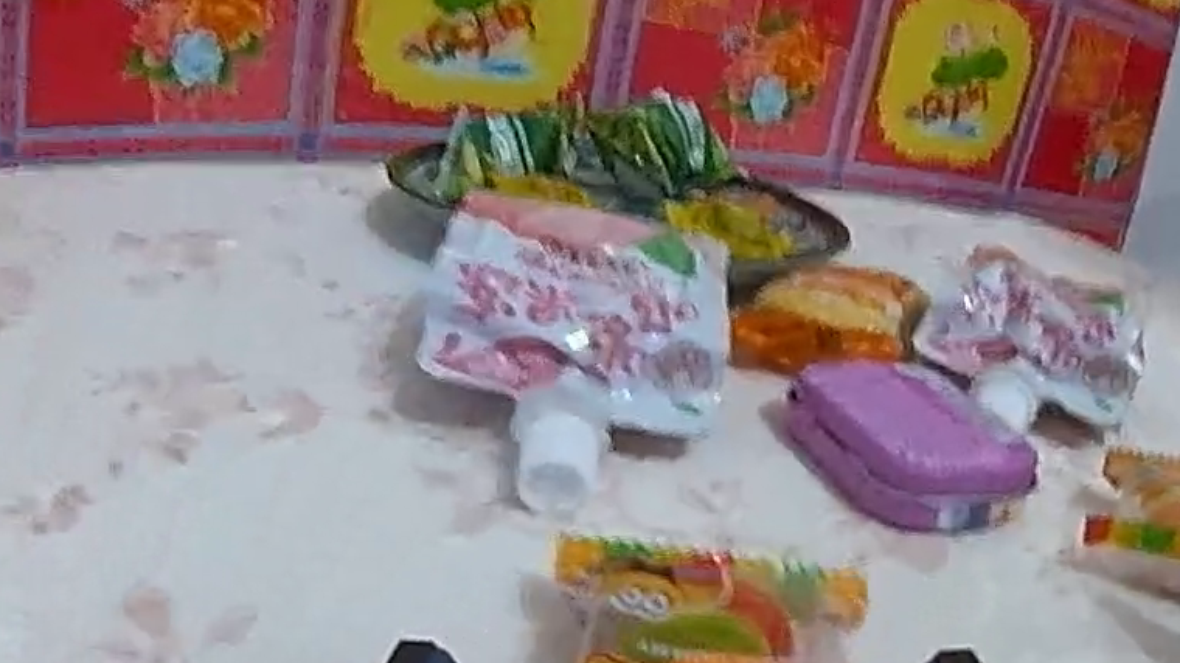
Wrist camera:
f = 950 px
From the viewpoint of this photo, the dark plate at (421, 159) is 0.35 metres away.
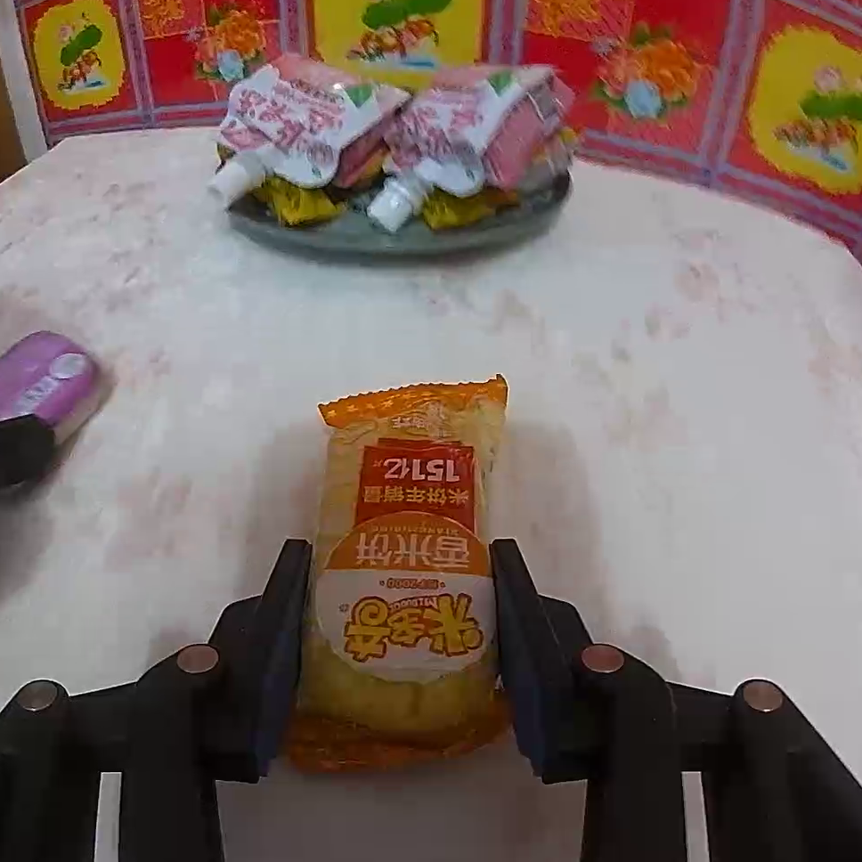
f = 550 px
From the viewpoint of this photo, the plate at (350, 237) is 0.21 metres away.
